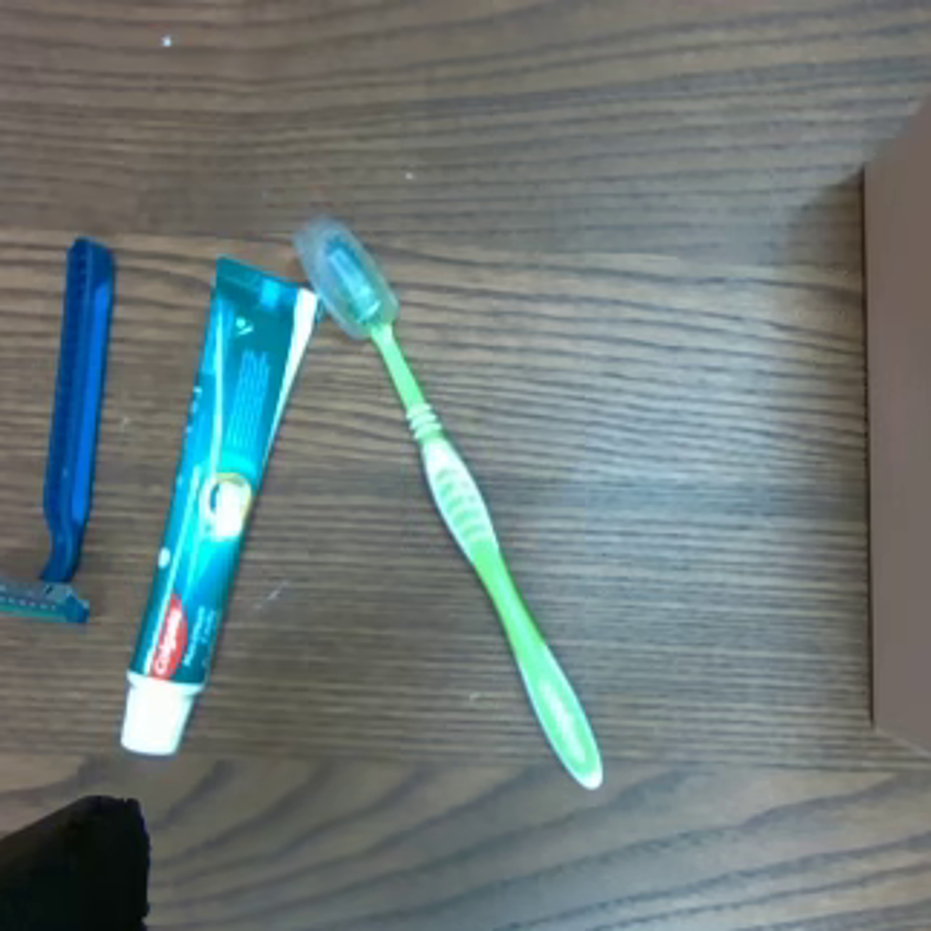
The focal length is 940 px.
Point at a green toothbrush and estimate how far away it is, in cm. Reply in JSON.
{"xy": [338, 263], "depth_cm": 27.2}
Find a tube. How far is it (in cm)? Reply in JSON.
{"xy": [260, 315], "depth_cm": 27.5}
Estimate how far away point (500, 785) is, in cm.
29.2
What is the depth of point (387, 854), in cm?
28.8
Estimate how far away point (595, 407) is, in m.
0.30
